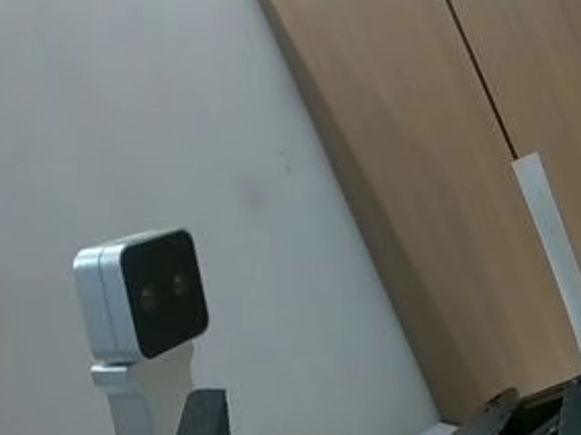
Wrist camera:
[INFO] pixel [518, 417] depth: 24.3 centimetres
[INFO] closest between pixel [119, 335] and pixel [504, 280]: Pixel [119, 335]
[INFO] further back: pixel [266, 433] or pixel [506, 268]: Pixel [266, 433]
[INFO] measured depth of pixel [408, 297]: 91.7 centimetres
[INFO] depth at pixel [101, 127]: 85.9 centimetres
